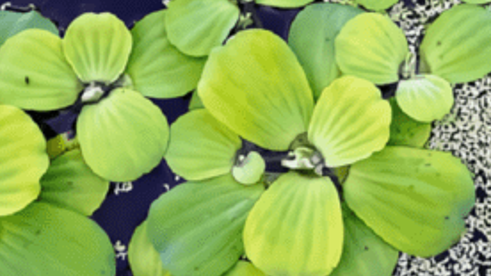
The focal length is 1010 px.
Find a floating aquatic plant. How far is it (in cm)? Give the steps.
Location: (297, 171)
Edges: (187, 157), (472, 193)
Size in the image = √((472 - 187)² + (193 - 157)²) = 287 px
Actual size ≈ 10.5 cm
Depth = focal length · actual size / size in the image = 1010 · 10.5 / 287 = 37.0 cm
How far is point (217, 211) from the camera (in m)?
0.368
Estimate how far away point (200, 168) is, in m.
0.374
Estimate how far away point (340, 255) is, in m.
0.363
